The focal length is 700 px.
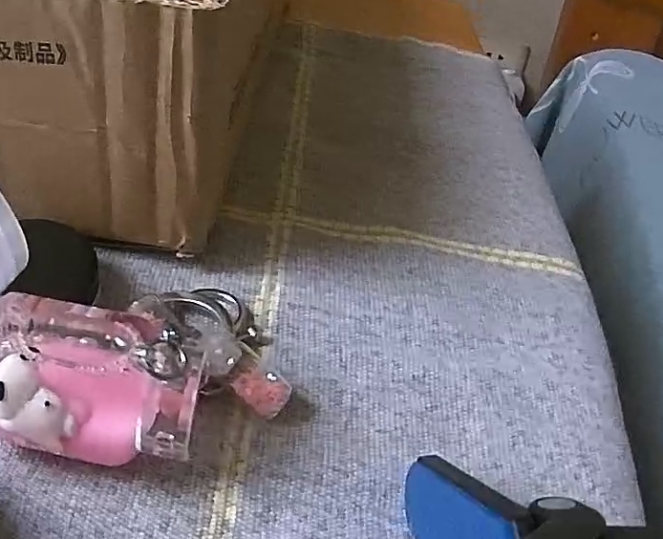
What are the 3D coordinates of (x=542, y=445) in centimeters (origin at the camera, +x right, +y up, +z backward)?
(5.5, -4.4, -17.3)

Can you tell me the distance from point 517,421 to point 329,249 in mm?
76

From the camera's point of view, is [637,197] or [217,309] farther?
[637,197]

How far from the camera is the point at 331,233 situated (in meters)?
0.220

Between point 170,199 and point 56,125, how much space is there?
3.5cm

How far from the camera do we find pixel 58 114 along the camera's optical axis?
0.539 ft

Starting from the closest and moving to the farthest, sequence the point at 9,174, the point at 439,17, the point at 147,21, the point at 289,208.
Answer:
the point at 147,21
the point at 9,174
the point at 289,208
the point at 439,17

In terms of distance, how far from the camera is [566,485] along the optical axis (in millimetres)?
165

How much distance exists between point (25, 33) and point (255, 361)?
0.316ft

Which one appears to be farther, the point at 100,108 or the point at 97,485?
the point at 100,108

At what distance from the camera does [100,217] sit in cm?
18.5

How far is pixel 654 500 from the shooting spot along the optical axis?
332 millimetres

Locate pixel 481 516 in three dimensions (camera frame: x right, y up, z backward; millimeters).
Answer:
(26, -40, -112)

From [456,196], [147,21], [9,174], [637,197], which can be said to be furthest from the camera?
[637,197]

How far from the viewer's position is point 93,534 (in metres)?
0.134

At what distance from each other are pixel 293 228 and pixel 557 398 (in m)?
0.094

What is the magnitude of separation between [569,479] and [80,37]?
0.520ft

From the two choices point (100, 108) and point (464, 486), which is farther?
point (100, 108)

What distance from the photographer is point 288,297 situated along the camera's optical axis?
0.196 metres

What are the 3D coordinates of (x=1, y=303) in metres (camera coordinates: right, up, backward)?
(-0.069, -0.007, -0.139)

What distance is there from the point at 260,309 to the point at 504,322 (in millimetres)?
72

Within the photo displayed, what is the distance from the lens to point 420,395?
0.587 feet

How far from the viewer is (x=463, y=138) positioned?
28.0 centimetres
